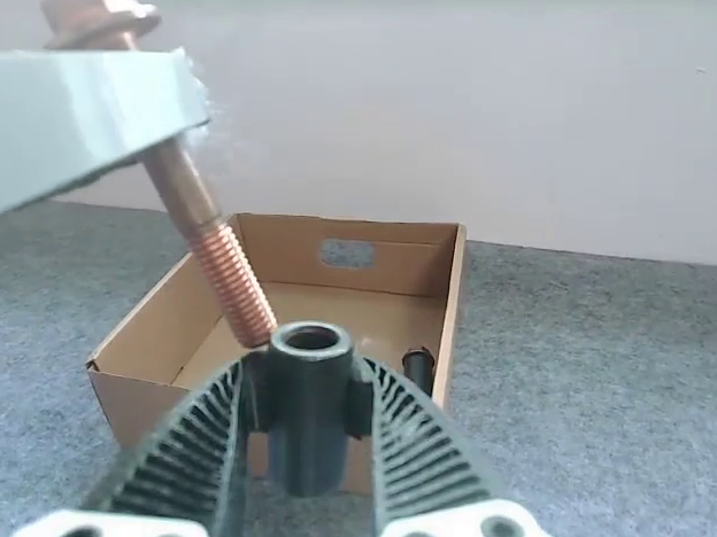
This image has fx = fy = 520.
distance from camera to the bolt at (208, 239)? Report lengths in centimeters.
10 cm
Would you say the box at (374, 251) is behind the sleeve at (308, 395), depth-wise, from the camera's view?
yes
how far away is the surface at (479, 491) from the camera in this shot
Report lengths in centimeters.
8 cm
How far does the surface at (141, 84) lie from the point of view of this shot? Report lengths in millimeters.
85 mm
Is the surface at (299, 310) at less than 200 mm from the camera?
no
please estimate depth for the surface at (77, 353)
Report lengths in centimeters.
40 cm
